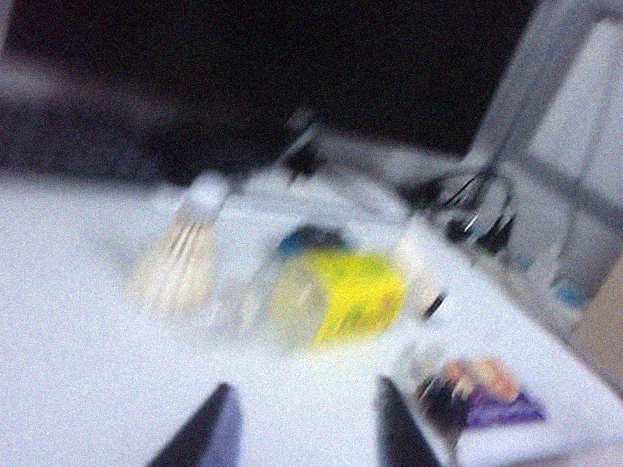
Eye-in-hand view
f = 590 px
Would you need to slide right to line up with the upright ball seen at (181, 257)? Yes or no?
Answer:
No
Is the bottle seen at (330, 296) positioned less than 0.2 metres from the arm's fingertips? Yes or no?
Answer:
No
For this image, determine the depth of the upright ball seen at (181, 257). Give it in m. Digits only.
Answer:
0.405
